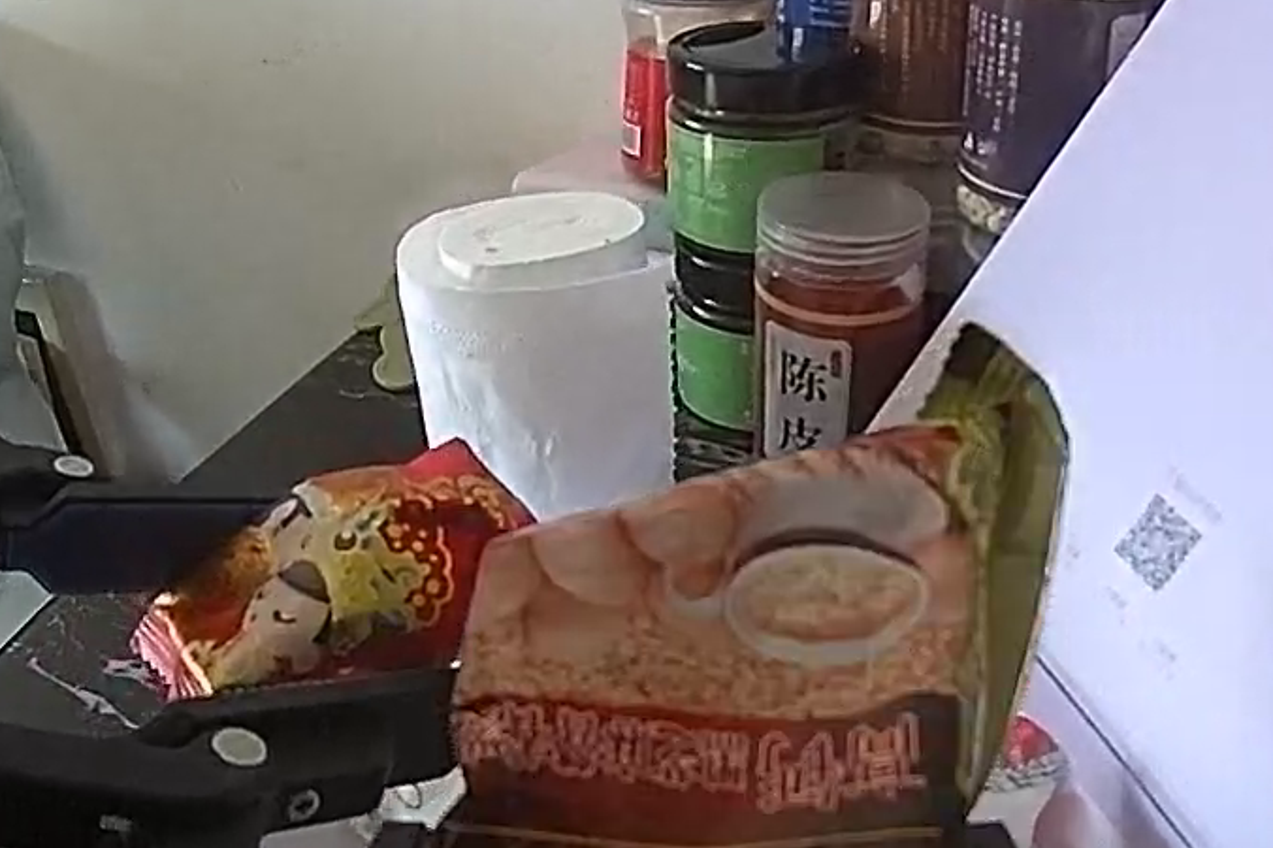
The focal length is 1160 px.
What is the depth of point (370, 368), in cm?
52.7
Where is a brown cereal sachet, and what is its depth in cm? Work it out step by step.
Position in the image: (735, 700)
Edge pixels: (458, 753), (978, 791)
Apparent size = √((978 − 458)² + (791 − 753)²) = 521 px
Physical size ≈ 4.5 cm
Depth = focal length × physical size / apparent size = 1160 × 4.5 / 521 = 10.0 cm
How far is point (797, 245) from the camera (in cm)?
36.5
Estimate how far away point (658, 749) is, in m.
0.10
